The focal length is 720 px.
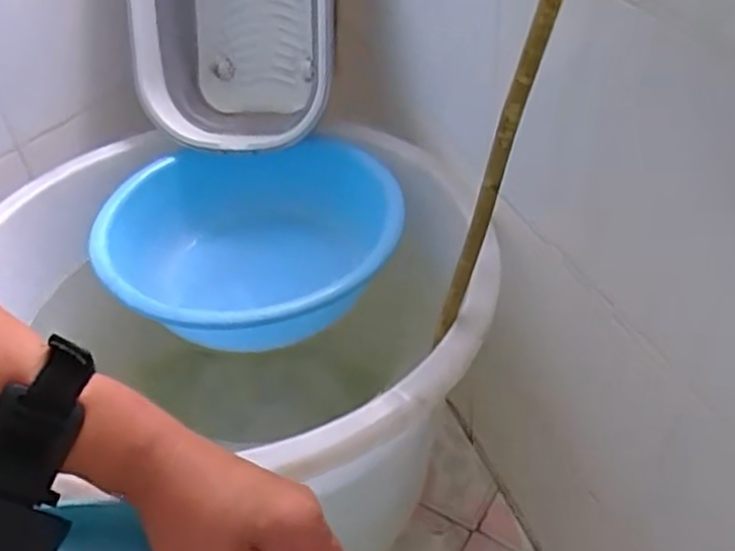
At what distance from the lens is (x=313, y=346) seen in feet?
3.10

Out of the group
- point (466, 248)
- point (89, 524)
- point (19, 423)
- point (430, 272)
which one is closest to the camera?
point (19, 423)

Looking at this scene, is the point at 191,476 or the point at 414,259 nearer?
the point at 191,476

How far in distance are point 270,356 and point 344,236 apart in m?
0.20

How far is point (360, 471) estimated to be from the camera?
0.64 m

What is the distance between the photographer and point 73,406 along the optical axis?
0.32 m

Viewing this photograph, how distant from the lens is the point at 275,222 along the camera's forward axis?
923mm

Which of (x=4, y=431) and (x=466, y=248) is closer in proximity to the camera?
(x=4, y=431)

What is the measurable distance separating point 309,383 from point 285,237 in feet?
0.64

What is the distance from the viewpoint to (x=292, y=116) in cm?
97.5

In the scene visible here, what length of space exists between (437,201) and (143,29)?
417 mm

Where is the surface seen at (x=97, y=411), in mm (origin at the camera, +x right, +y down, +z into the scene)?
(-126, 63, 333)

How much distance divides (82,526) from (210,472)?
85 mm

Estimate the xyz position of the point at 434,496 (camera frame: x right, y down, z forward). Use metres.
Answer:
(0.093, 0.308, 0.998)

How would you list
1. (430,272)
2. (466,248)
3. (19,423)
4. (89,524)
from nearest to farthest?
(19,423)
(89,524)
(466,248)
(430,272)

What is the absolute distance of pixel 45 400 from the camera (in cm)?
32.0

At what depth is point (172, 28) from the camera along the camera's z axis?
3.019 ft

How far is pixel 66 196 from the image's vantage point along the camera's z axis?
90.4cm

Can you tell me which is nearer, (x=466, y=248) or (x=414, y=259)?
(x=466, y=248)

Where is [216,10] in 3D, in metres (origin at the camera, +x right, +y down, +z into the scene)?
(-0.206, -0.364, 0.982)

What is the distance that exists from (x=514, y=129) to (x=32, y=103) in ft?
1.95

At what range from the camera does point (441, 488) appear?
3.329ft

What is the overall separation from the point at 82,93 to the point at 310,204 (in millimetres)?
305
